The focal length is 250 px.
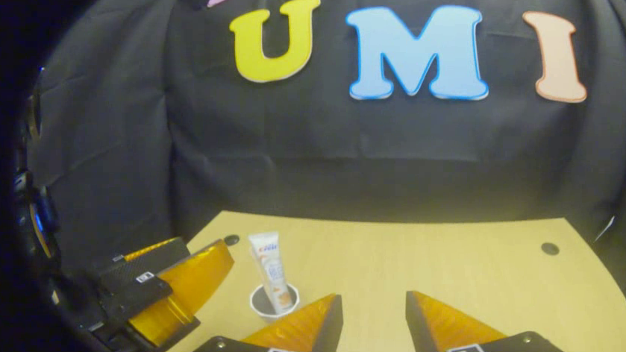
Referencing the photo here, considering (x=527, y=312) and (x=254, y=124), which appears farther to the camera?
(x=254, y=124)

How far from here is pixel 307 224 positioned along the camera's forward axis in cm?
98.0

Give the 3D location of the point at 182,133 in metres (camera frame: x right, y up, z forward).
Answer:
(-0.651, 0.233, 1.029)

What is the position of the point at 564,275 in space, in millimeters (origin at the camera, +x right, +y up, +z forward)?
(760, -365, 366)

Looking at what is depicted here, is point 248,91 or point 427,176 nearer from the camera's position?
point 427,176

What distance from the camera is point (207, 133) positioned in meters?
0.99

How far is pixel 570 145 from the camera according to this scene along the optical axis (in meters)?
0.43

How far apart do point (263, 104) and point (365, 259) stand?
71.0 cm

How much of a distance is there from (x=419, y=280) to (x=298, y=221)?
56.5cm

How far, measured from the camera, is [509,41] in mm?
412

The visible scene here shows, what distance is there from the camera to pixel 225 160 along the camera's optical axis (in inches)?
39.49

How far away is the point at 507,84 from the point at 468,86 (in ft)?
0.43

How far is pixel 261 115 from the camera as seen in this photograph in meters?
0.86

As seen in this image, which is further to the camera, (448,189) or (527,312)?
(448,189)

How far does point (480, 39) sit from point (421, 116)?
34.7 centimetres

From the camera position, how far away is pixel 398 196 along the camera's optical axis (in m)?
0.76

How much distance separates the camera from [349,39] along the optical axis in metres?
0.63

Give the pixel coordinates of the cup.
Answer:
(273, 300)
